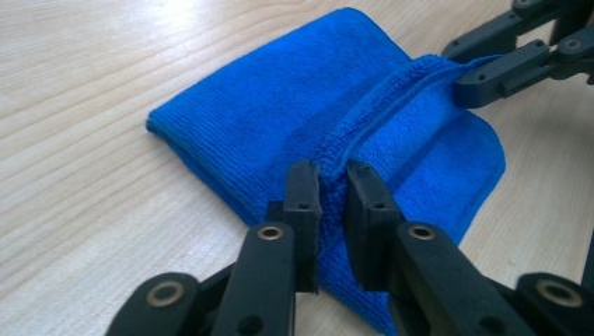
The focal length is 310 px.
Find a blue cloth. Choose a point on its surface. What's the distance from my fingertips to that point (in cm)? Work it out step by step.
Where the fingertips would meet: at (323, 188), depth ≈ 11.4 cm
Blue cloth: at (327, 98), depth ≈ 16.8 cm
Forward = object depth − fingertip depth = 16.8 − 11.4 = 5.4 cm
Right of the fingertips ≈ 0.7 cm
Down from the fingertips ≈ -4.6 cm
Distance = √(forward² + right² + down²) = √(5.4² + 0.7² + (-4.6)²) = 7.1 cm
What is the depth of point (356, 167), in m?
0.095
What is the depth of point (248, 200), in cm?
12.9
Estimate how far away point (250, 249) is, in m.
0.063
